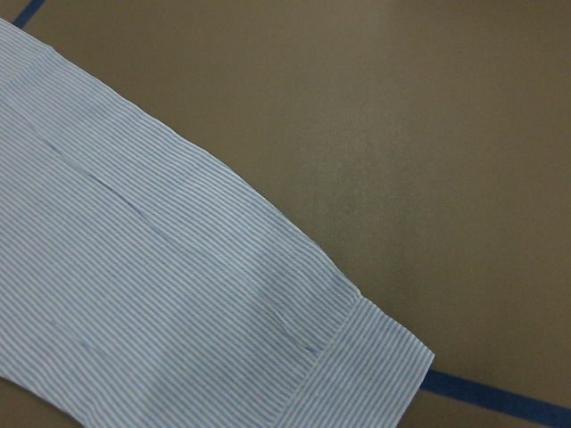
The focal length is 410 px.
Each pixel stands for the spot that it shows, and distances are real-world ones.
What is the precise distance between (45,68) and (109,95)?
0.171 feet

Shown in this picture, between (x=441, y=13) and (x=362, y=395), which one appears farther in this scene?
(x=441, y=13)

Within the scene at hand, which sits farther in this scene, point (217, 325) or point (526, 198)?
point (526, 198)

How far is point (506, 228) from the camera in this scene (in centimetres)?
22.3

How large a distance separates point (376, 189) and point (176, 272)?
118 millimetres

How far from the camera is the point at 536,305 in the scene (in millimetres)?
206

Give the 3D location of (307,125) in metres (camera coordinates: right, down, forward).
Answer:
(0.013, -0.053, 0.252)

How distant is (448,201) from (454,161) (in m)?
0.03

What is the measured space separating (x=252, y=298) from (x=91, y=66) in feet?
0.62

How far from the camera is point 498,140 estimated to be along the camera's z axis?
24.8 cm

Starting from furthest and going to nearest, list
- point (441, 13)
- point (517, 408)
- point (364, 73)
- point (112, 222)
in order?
point (441, 13) → point (364, 73) → point (112, 222) → point (517, 408)

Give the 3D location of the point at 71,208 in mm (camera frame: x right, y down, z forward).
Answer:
(-119, -2, 227)

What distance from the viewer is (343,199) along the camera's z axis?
231 mm

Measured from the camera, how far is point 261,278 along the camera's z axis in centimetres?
21.1

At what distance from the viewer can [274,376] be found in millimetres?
192

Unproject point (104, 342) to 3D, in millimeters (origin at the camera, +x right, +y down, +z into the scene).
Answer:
(-87, 62, 198)

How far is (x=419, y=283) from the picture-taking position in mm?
211

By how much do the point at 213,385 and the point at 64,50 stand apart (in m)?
0.24

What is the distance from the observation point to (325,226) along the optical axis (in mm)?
224

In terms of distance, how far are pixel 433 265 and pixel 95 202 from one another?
185mm

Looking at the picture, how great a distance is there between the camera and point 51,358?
0.637 feet

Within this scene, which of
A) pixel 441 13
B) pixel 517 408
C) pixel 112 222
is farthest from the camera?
pixel 441 13

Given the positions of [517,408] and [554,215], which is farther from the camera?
[554,215]
